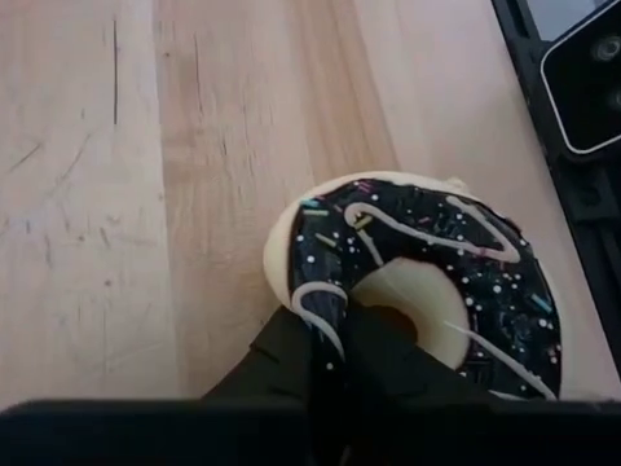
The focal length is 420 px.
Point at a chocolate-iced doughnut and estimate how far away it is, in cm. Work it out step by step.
Location: (387, 238)
Edge pixels: (269, 235), (557, 309)
Apparent size = √((557 - 269)² + (309 - 235)²) = 297 px
Actual size ≈ 6.7 cm
Depth = focal length × actual size / apparent size = 420 × 6.7 / 297 = 9.5 cm
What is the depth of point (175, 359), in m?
0.095
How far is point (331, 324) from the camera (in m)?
0.082
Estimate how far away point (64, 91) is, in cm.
10.5
